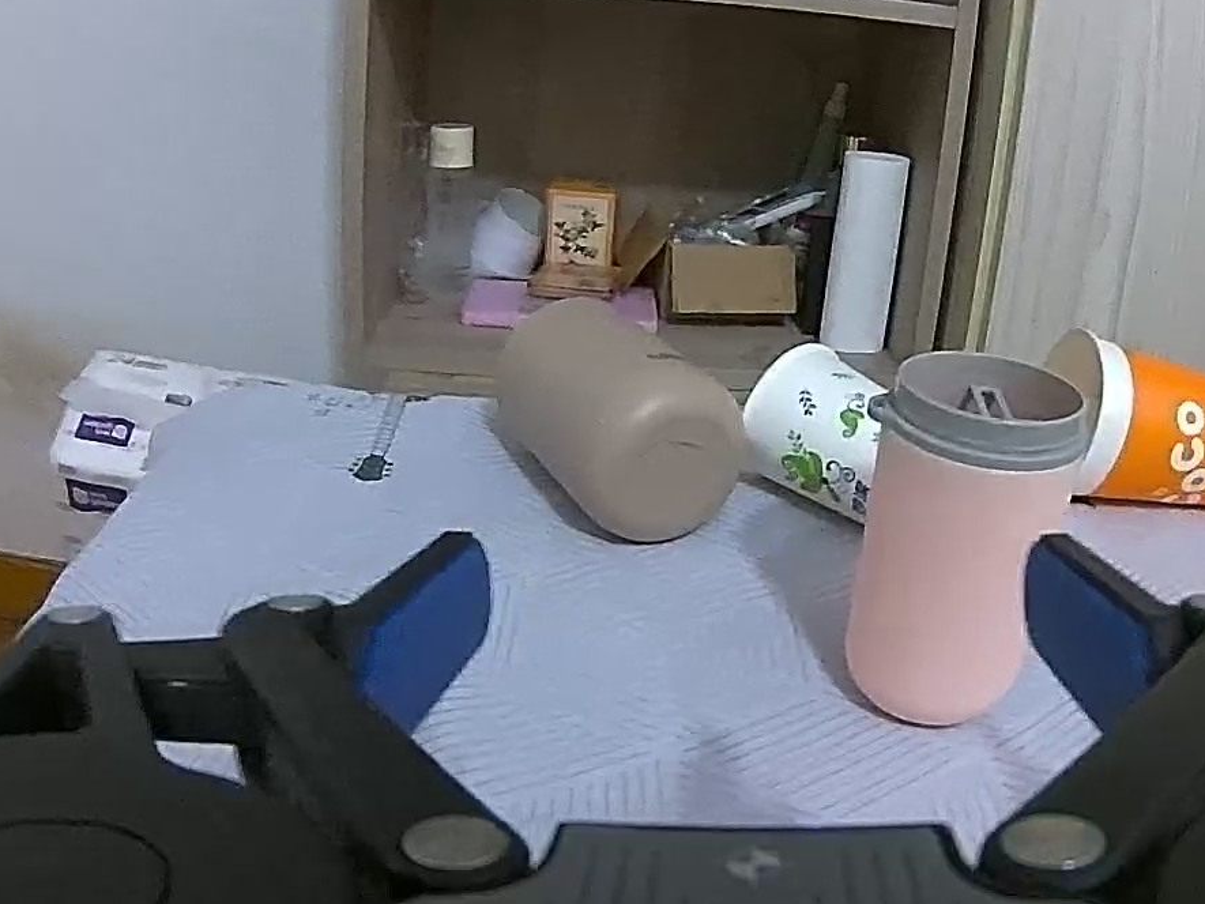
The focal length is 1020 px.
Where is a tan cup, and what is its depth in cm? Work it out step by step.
Location: (622, 439)
Opposite edges: (562, 492), (668, 350)
Size in the image = √((668 − 562)² + (492 − 350)²) = 177 px
Real size ≈ 7.2 cm
Depth = focal length × real size ÷ size in the image = 1020 × 7.2 ÷ 177 = 41.5 cm
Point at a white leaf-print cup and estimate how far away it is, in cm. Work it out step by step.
Location: (820, 432)
Opposite edges: (798, 495), (825, 346)
Size in the image = √((825 − 798)² + (495 − 346)²) = 151 px
Real size ≈ 6.9 cm
Depth = focal length × real size ÷ size in the image = 1020 × 6.9 ÷ 151 = 46.6 cm
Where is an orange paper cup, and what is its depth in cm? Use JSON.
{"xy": [1192, 441], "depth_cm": 45.2}
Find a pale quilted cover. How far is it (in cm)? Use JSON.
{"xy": [627, 643], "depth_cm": 34.5}
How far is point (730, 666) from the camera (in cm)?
33.8
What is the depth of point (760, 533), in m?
0.430
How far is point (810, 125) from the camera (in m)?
1.074
